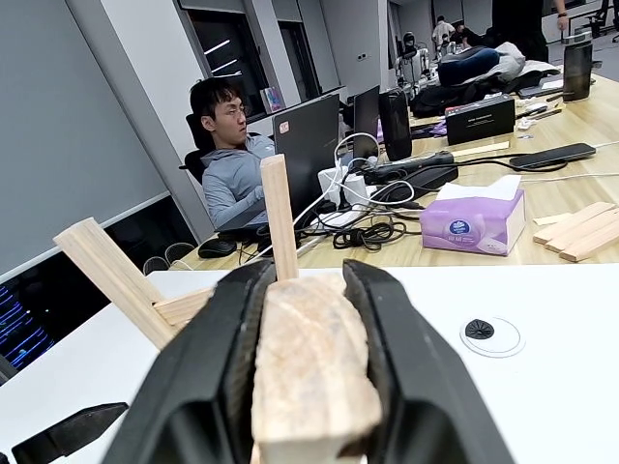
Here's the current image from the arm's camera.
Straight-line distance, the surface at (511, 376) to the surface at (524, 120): 98.3 centimetres.
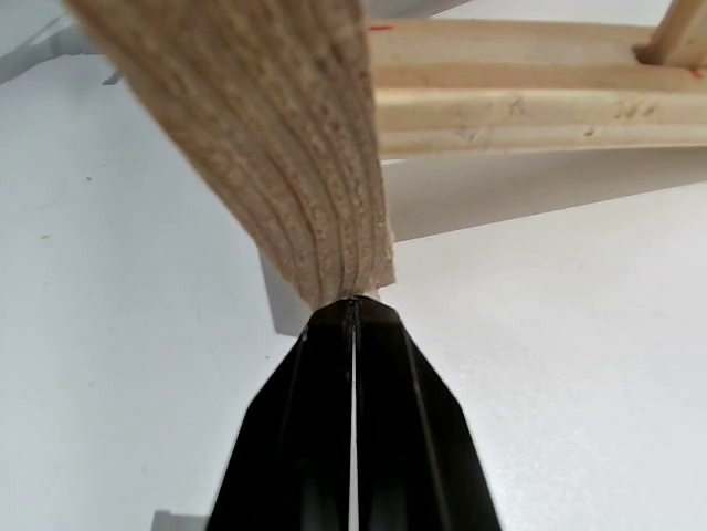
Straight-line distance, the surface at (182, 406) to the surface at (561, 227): 16.3 centimetres.
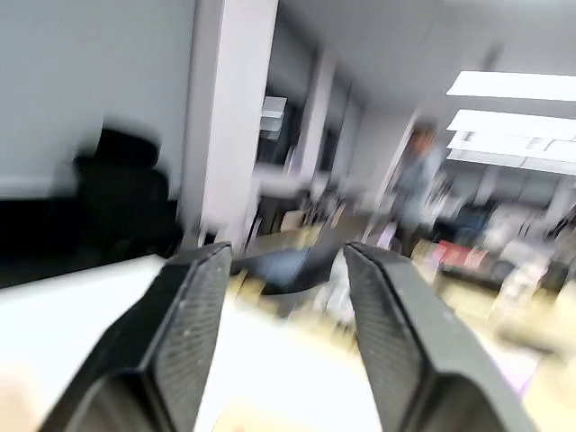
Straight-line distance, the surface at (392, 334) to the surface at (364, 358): 2.4 centimetres.
